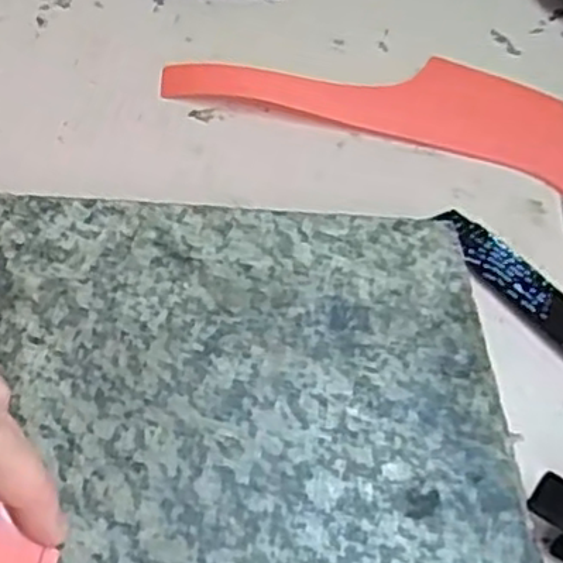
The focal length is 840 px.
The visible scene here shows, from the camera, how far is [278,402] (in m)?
0.325

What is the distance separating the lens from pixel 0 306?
1.035ft

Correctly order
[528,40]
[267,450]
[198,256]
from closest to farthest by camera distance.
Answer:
[267,450], [198,256], [528,40]

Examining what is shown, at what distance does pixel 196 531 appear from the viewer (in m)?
0.294

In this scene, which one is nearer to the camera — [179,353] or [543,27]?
[179,353]

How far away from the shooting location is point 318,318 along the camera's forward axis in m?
0.349

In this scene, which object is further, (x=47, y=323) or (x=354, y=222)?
(x=354, y=222)

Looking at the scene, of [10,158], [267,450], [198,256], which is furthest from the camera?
[10,158]

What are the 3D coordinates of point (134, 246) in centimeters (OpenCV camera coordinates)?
(-6.1, -1.5, 34.4)

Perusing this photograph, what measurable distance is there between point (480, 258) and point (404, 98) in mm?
102

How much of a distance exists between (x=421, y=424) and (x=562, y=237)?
0.477 ft

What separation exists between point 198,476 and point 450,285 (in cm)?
13.8

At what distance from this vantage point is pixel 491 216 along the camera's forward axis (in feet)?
1.409

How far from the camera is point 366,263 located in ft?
1.207

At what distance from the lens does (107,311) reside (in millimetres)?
327

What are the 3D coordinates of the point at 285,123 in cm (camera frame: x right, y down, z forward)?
(0.1, -8.1, 43.0)

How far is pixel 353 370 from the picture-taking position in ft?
1.118

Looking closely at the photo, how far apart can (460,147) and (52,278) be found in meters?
0.225

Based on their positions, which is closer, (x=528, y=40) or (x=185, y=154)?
(x=185, y=154)

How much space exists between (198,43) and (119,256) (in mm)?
159

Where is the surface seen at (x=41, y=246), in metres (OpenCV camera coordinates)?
(-0.098, -0.014, 0.334)

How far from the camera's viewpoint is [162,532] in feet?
0.953

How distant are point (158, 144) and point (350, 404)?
16.2cm
